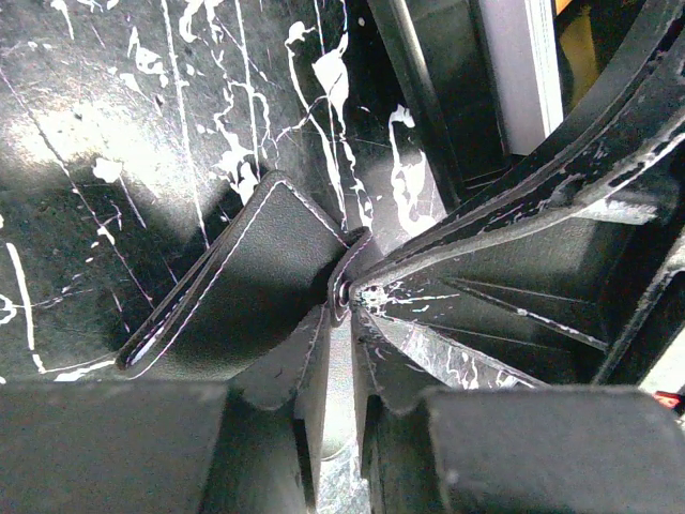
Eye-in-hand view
camera-to-card holder located at column 257, row 284 distance: 130 millimetres
the spot at pixel column 136, row 123 depth value: 109 millimetres
the spot at pixel column 242, row 314 distance from lens: 129 millimetres
the spot at pixel column 132, row 339 depth value: 123 millimetres
the spot at pixel column 573, row 206-the spot at pixel column 290, row 298 closer to camera: The spot at pixel column 573, row 206
